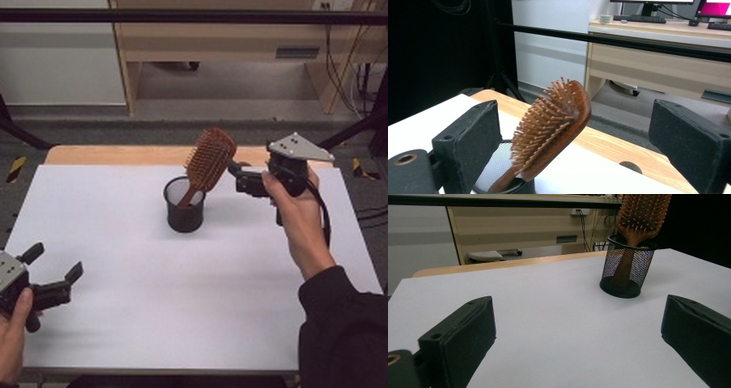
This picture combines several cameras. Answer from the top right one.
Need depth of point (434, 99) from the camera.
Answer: 135.5 centimeters
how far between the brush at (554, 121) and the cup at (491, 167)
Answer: 14.8 centimeters
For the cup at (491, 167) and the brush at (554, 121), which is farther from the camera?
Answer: the cup
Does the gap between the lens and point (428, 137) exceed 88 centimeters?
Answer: no
